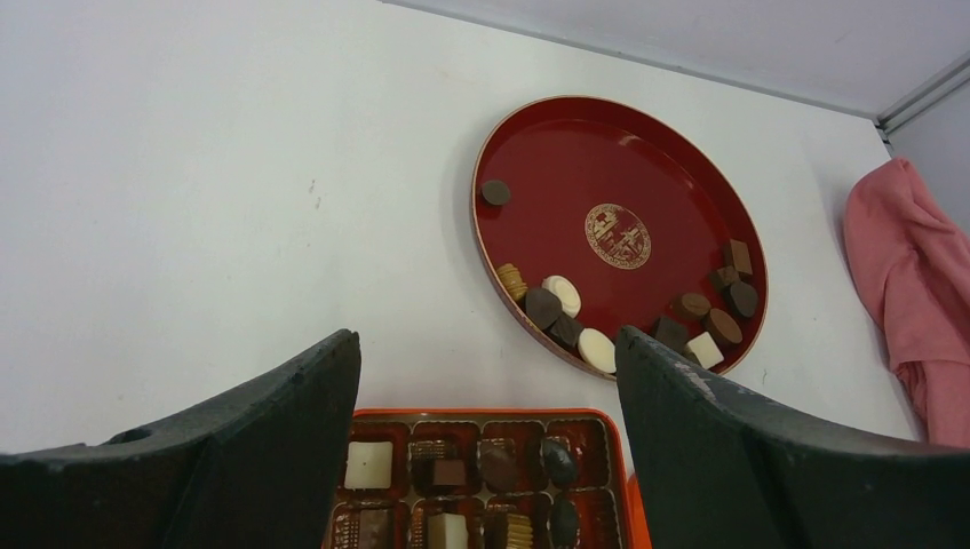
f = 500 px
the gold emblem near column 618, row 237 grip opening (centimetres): 7
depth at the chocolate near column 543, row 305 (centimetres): 39
